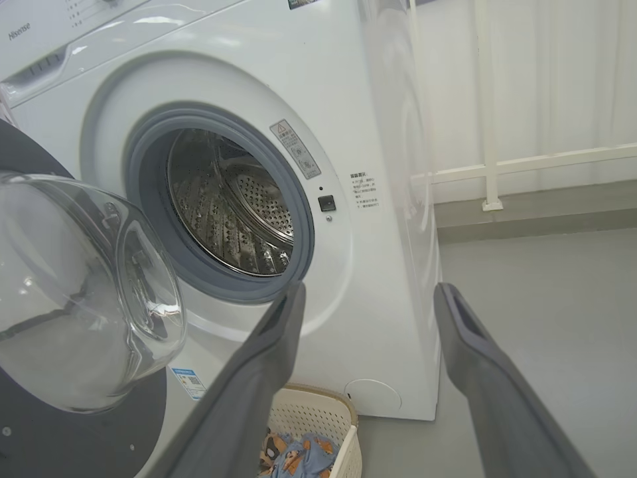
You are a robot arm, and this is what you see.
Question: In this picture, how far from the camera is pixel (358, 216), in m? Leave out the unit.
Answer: 0.415

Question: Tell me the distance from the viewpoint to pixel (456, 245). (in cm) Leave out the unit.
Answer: 113.1

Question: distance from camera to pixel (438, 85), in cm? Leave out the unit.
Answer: 103.4

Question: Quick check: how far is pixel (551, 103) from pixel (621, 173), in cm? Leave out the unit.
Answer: 38.3

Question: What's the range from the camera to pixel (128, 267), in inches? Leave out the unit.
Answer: 15.5

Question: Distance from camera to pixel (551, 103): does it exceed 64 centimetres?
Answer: yes

